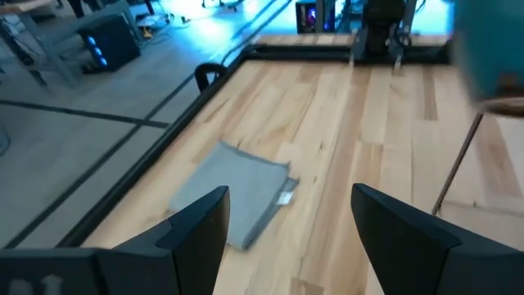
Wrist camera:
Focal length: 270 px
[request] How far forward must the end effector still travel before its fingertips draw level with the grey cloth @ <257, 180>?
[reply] The grey cloth @ <257, 180>: 29.0 cm.
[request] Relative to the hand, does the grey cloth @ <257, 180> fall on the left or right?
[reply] Going by the photo, left.
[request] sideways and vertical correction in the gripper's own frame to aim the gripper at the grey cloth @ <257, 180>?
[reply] Go 2.2 cm to the left and 13.6 cm down.
